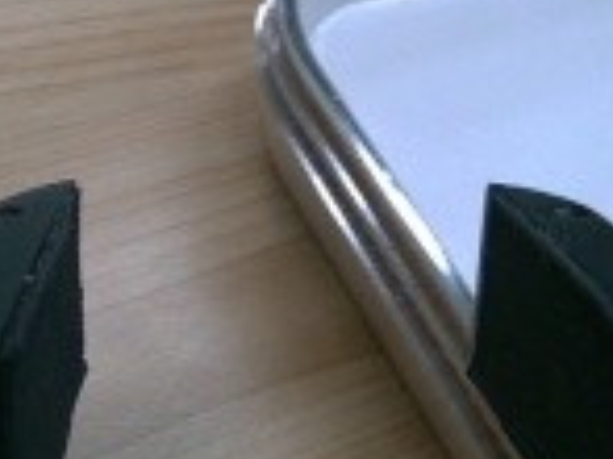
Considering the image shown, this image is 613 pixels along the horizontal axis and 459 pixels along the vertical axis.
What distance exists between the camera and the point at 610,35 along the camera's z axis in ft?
0.637

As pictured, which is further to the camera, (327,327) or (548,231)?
(327,327)

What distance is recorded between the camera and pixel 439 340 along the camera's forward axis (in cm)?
12.8

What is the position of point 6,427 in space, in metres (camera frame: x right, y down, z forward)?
(-0.023, 0.015, 0.069)

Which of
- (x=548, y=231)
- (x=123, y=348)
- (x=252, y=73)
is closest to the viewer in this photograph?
(x=548, y=231)

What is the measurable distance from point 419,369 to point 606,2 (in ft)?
0.347

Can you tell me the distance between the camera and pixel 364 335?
5.73 inches

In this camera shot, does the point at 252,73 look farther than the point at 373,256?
Yes

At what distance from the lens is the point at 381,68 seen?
0.166 metres

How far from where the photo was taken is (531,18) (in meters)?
0.187

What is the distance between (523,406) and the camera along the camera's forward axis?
0.304 feet

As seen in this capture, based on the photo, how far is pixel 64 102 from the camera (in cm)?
14.8

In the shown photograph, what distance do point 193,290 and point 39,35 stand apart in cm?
5.4

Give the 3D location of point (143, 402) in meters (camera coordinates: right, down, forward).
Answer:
(-0.023, 0.025, 0.127)

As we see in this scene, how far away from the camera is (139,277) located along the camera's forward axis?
0.137m

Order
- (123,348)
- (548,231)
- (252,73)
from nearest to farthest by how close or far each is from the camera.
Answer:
(548,231)
(123,348)
(252,73)

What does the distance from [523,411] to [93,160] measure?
81 millimetres

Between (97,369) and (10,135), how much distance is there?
0.137ft

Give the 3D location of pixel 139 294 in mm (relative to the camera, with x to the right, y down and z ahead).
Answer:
(-25, 10, 135)

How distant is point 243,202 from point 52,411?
0.072 m

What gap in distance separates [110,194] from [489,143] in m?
0.069

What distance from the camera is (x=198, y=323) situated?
0.447 feet
